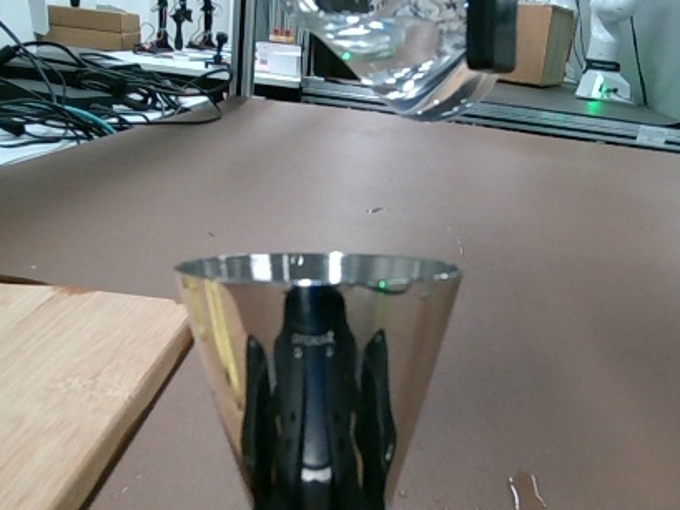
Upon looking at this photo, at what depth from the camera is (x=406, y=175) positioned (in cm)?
79.0

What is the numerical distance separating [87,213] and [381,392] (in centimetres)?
48.1

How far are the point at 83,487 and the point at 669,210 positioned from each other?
73.1 cm

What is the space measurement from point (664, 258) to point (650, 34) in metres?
2.151

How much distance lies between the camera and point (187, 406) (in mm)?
289

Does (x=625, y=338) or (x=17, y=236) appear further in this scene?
(x=17, y=236)

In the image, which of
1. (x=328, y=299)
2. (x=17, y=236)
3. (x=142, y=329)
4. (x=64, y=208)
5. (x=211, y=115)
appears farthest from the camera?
(x=211, y=115)

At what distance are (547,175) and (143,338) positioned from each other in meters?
0.707

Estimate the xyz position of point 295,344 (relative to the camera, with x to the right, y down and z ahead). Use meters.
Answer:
(-0.006, 0.013, 0.095)

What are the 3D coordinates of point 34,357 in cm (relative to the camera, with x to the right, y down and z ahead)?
(-13.1, 4.4, 28.2)

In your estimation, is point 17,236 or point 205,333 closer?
point 205,333

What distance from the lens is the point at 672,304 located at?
462 millimetres

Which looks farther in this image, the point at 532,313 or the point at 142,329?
the point at 532,313

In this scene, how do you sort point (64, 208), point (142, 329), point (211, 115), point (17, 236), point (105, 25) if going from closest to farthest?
point (142, 329) → point (17, 236) → point (64, 208) → point (211, 115) → point (105, 25)

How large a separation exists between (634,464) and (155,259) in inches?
12.64

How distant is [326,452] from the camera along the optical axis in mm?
98

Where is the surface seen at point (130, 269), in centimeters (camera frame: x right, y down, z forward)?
(-13.7, 1.0, 42.9)

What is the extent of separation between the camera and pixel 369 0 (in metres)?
0.290

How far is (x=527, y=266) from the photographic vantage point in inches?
20.18

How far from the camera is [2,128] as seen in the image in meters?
0.808

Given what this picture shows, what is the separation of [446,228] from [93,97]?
2.102 feet

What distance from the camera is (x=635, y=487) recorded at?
0.260 meters

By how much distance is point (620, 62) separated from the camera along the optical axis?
7.807 ft
